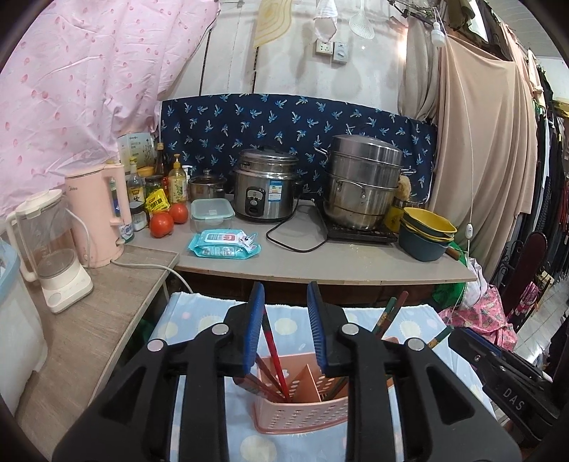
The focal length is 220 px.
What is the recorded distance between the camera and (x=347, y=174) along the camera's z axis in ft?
2.281

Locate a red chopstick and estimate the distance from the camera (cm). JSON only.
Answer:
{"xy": [274, 349], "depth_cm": 19.9}

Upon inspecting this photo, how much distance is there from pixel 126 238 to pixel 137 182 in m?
0.248

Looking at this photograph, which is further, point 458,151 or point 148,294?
point 458,151

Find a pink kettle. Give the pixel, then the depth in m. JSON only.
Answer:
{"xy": [99, 216], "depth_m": 0.384}

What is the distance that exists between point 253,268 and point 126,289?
12.90 inches

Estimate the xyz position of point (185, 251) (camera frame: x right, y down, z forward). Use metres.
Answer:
(-0.289, 0.062, 0.590)

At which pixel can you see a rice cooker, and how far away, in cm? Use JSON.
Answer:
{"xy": [266, 184], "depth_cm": 75.6}

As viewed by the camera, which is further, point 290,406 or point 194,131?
point 194,131

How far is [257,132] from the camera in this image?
947mm

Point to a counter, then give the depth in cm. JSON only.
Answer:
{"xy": [355, 259], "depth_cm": 66.6}

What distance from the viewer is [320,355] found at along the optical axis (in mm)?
73

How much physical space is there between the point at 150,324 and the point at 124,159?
73.0cm

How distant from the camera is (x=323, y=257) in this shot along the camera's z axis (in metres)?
0.656

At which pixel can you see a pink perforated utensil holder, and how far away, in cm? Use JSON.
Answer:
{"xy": [302, 408], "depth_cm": 16.2}

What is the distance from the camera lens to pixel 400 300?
22.2 cm

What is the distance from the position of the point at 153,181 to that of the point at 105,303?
576 mm

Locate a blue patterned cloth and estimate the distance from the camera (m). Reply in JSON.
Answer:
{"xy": [198, 316], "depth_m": 0.404}

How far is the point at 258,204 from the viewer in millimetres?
777

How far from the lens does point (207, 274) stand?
0.566 meters

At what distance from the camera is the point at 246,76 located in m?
0.909

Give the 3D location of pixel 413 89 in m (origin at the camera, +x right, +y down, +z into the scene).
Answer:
(0.701, -0.770, 0.853)

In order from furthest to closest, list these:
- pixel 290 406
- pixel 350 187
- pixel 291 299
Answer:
pixel 350 187 → pixel 291 299 → pixel 290 406
